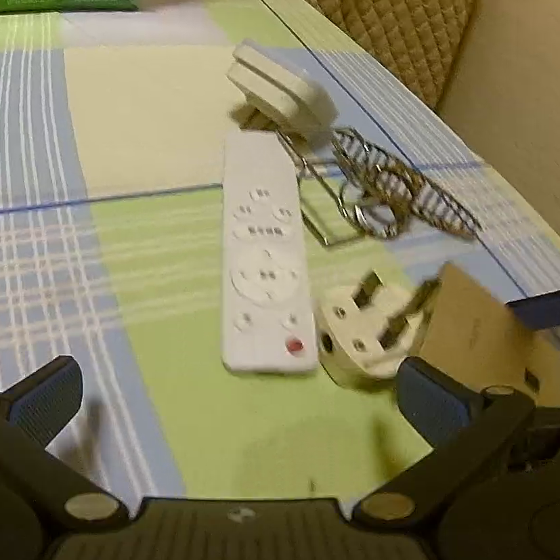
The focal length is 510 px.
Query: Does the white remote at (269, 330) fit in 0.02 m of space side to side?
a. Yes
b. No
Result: b. No
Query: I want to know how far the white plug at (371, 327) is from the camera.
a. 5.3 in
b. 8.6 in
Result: b. 8.6 in
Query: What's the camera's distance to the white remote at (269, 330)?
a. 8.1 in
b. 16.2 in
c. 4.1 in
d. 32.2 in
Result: a. 8.1 in
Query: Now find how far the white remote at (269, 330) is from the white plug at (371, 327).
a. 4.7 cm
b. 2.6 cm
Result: a. 4.7 cm
